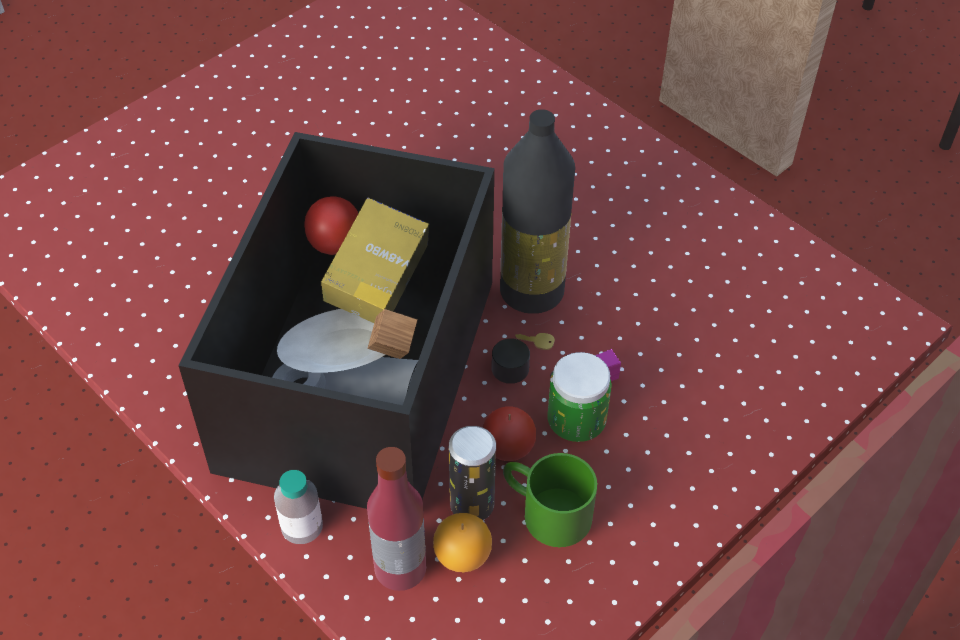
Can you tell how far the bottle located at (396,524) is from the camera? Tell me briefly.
I'd estimate 4.5ft.
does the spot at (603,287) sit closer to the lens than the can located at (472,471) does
no
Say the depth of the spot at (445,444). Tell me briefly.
5.2ft, roughly.
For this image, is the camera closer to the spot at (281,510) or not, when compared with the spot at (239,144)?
yes
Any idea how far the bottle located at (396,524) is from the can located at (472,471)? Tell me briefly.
About 0.4ft.
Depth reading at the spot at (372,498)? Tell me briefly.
The camera is 4.5ft from the spot at (372,498).
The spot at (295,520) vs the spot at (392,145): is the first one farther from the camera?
no
